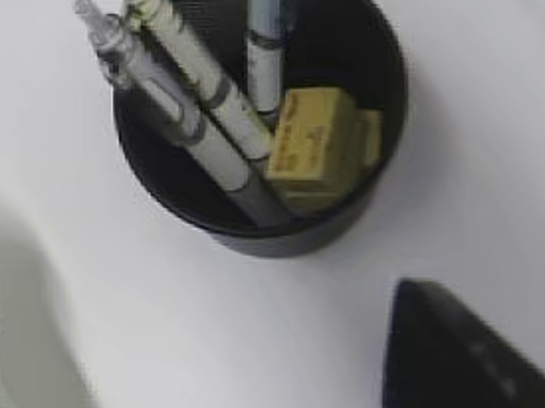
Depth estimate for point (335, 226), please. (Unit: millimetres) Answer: Roughly 336 mm.
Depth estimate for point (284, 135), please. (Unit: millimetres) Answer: Roughly 312 mm.
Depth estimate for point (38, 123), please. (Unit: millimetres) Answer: Roughly 377 mm.
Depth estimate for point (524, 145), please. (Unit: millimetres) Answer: Roughly 364 mm.
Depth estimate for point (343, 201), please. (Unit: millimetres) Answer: Roughly 272 mm.
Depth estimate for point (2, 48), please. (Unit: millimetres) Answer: Roughly 381 mm.
